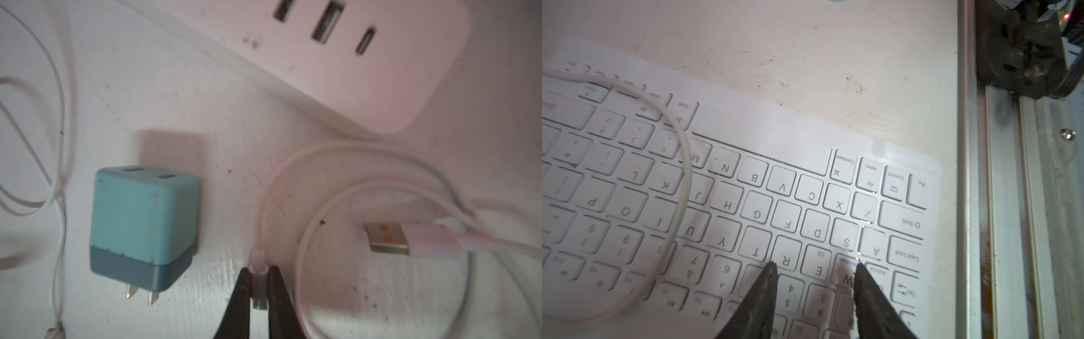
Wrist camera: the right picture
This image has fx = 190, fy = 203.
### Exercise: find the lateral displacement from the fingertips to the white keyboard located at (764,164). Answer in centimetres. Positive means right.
-2.9

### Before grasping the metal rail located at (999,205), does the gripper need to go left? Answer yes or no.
no

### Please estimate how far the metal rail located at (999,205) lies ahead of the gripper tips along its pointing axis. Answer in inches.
1.5

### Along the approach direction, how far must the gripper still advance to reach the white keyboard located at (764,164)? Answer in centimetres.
3.7

